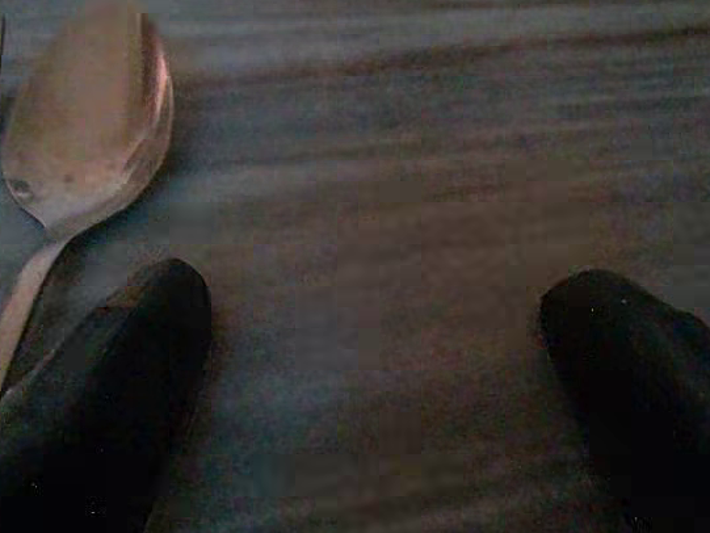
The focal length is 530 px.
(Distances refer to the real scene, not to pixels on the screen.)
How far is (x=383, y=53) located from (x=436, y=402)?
4.02 inches

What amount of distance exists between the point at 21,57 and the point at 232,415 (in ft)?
0.40

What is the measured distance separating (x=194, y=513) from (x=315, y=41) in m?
0.13

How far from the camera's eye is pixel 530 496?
0.08 metres

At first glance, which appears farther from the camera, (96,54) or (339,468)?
(96,54)

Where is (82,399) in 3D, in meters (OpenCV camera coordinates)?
(-0.031, 0.015, 0.060)

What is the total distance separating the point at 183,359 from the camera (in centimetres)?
8.4

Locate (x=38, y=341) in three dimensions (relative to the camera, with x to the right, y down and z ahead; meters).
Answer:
(-0.057, 0.014, 0.093)

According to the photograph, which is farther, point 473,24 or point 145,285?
point 473,24

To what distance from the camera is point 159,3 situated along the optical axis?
0.16 meters

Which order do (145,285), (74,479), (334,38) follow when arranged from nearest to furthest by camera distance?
(74,479) < (145,285) < (334,38)

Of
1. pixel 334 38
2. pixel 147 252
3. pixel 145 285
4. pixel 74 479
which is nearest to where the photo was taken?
pixel 74 479

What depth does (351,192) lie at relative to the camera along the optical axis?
0.386 feet

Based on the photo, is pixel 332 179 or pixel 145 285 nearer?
pixel 145 285

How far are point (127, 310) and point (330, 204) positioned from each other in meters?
0.05

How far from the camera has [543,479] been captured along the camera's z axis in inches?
3.34

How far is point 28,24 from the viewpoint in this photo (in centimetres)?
15.1

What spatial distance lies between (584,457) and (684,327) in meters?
0.03

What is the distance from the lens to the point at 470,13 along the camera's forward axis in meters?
0.17

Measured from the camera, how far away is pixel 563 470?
8.6 centimetres

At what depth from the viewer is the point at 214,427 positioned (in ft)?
0.29

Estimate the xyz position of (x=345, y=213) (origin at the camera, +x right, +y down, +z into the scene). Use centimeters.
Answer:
(-0.2, -1.2, 11.4)

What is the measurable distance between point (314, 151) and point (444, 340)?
2.16 inches
